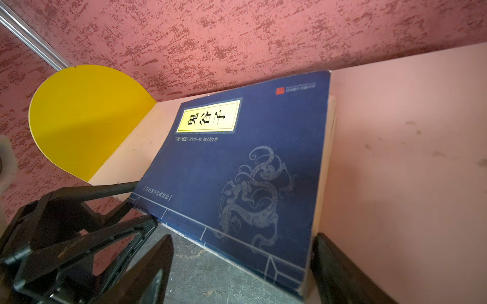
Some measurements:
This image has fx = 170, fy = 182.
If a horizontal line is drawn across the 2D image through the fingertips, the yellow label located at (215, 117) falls above it.
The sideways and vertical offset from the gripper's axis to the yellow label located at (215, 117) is 28 mm to the left and 35 mm up.
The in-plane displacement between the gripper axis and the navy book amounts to 8 mm to the left and 7 mm up.
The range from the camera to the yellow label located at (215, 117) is 179 mm.
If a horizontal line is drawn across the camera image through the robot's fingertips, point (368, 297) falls below it.
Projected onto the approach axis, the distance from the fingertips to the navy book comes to 41 mm.
